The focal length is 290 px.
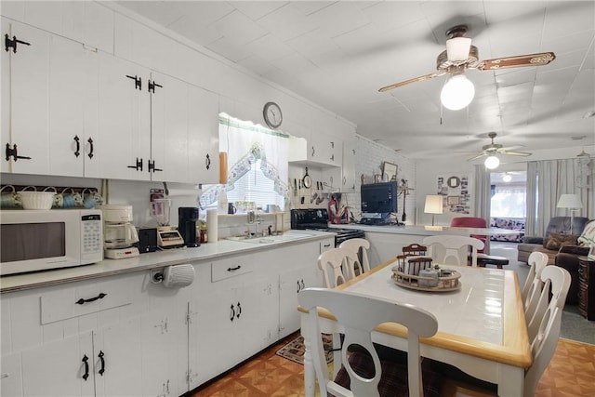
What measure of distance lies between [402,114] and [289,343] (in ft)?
10.7

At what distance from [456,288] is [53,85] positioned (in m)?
2.43

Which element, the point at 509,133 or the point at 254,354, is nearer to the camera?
the point at 254,354

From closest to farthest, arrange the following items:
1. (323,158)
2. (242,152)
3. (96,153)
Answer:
(96,153)
(242,152)
(323,158)

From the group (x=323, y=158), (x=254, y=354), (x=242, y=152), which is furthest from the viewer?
(x=323, y=158)

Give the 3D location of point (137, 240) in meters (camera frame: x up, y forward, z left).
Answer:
(-0.27, 1.87, 1.02)

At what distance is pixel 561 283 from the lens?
1.19 m

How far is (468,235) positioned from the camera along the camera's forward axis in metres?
3.36

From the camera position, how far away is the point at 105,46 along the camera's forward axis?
5.90 feet

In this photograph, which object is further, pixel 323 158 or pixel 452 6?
pixel 323 158

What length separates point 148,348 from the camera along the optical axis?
167 cm

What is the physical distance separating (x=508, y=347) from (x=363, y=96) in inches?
115

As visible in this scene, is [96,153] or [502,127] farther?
[502,127]

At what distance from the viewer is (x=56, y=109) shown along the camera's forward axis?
5.22 ft

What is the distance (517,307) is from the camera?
136 centimetres

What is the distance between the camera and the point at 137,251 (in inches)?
72.8

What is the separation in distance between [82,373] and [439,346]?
5.31 feet

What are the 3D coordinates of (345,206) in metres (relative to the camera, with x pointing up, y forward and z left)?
(-0.13, 4.66, -0.76)

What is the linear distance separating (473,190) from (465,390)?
7.63m

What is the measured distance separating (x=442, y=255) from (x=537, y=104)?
2572 mm

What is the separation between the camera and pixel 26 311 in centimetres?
126

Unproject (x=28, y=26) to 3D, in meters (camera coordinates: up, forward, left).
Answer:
(0.87, 1.49, 1.37)

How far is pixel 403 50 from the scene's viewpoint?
236cm
